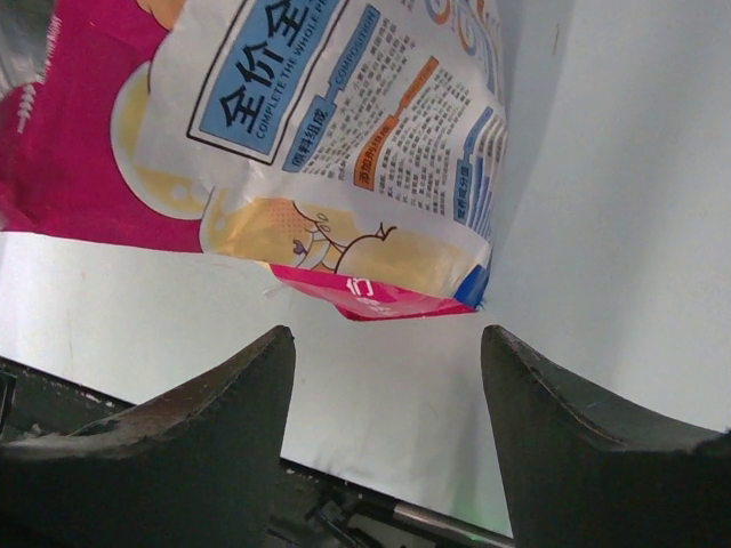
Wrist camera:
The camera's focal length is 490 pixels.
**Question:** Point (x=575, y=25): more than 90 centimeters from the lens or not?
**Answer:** no

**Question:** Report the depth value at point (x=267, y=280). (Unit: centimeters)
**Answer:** approximately 45.6 centimeters

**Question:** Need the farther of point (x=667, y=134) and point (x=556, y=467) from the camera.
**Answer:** point (x=667, y=134)

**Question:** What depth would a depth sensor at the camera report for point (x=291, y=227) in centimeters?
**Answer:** approximately 21.4 centimeters

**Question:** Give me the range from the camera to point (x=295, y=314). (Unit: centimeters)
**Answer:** approximately 44.5 centimeters

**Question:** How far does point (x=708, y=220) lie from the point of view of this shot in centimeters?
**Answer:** approximately 33.4 centimeters

